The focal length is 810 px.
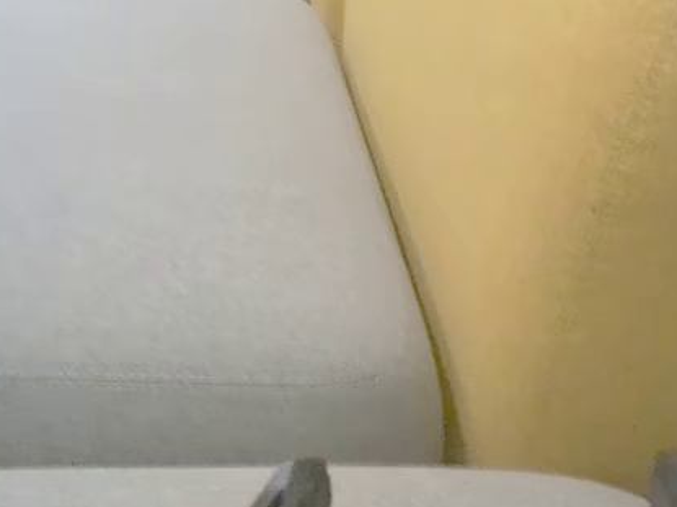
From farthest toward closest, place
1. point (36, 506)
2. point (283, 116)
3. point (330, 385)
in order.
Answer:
point (283, 116)
point (330, 385)
point (36, 506)

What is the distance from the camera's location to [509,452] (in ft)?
1.728

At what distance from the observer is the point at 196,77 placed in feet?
2.975

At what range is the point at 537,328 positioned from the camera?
497 mm

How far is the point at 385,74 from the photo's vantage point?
0.977m

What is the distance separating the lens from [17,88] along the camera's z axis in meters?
0.803

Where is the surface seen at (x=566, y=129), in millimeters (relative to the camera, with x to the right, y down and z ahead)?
(130, -71, 464)

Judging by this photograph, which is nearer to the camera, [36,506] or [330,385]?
[36,506]

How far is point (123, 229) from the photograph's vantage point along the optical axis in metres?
0.603

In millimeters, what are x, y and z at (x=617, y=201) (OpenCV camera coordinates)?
(153, -30, 438)

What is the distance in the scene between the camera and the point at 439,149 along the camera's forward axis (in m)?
0.705

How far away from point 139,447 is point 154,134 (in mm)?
336

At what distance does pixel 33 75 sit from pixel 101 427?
455 millimetres

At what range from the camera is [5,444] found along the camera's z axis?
1.600 feet

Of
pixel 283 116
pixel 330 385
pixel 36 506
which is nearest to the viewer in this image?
pixel 36 506

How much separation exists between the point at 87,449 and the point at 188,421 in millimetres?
59

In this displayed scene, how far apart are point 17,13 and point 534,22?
0.693 meters

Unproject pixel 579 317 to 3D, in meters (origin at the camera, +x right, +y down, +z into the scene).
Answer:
(0.145, 0.036, 0.473)

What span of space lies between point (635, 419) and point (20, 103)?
22.79 inches

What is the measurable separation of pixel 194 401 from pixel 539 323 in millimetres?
218

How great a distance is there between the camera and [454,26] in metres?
0.694
